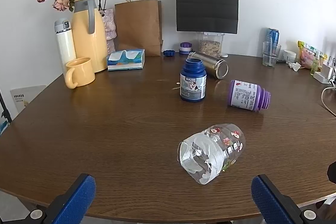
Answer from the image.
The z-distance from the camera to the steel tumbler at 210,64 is 55.7 centimetres.
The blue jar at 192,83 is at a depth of 42.2 centimetres.
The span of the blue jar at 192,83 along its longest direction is 10.5 centimetres.
